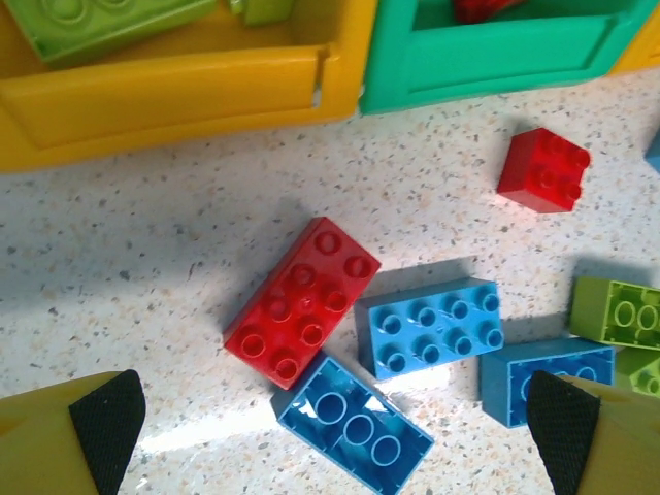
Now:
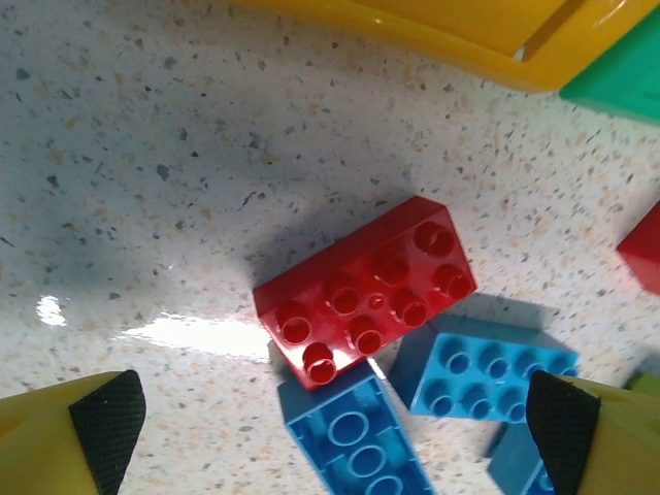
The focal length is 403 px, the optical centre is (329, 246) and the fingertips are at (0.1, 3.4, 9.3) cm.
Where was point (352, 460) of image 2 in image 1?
[345, 432]
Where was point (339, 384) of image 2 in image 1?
[306, 374]
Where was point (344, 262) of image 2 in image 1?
[271, 285]
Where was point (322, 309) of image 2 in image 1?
[267, 324]
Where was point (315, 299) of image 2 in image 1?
[259, 319]
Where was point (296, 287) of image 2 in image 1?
[244, 316]
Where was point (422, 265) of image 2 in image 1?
[329, 265]
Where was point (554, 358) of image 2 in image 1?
[476, 292]
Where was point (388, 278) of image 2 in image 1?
[306, 283]
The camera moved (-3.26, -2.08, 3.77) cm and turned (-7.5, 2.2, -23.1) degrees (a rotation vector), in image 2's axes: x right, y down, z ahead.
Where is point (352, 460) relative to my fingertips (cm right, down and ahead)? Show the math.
Same point in image 1: (345, 432)
Lens distortion: small
Without the rotation = (345, 432) rotated by (7.5, -2.2, 23.1) degrees = (269, 362)
Disparity in y = 362 − 460 = -98 px
Pixels from centre = 362 − 246 = 116 px
Depth = (focal length × move down − pixels from centre × move ahead) ÷ disparity = (403 × (-2.08) − 116 × 3.77) ÷ (-98) = (-838.24 − 437.32) ÷ (-98) = -1275.56 ÷ (-98) = 13.0 cm
Right of the camera = (x − centre x) × depth ÷ focal length = (352 − 329) × 13.0 ÷ 403 = 0.7 cm
Down from the camera = (y − centre y) × depth ÷ focal length = (460 − 246) × 13.0 ÷ 403 = 6.9 cm
Offset = (right, down, depth) − fingertips = (0.7, 6.9, 13.0) − (0.1, 3.4, 9.3) = (0.6, 3.5, 3.7) cm
Would closing now pinch that exact spot? no
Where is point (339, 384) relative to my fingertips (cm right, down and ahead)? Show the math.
Same point in image 1: (306, 374)
Lens distortion: small
Without the rotation = (306, 374) rotated by (7.5, -2.2, 23.1) degrees = (255, 298)
Disparity in y = 298 − 384 = -86 px
Pixels from centre = 298 − 246 = 52 px
Depth = (focal length × move down − pixels from centre × move ahead) ÷ disparity = (403 × (-2.08) − 52 × 3.77) ÷ (-86) = (-838.24 − 196.04) ÷ (-86) = -1034.28 ÷ (-86) = 12.0 cm
Right of the camera = (x − centre x) × depth ÷ focal length = (339 − 329) × 12.0 ÷ 403 = 0.3 cm
Down from the camera = (y − centre y) × depth ÷ focal length = (384 − 246) × 12.0 ÷ 403 = 4.1 cm
Offset = (right, down, depth) − fingertips = (0.3, 4.1, 12.0) − (0.1, 3.4, 9.3) = (0.2, 0.7, 2.7) cm
Would closing now pinch that exact spot? no
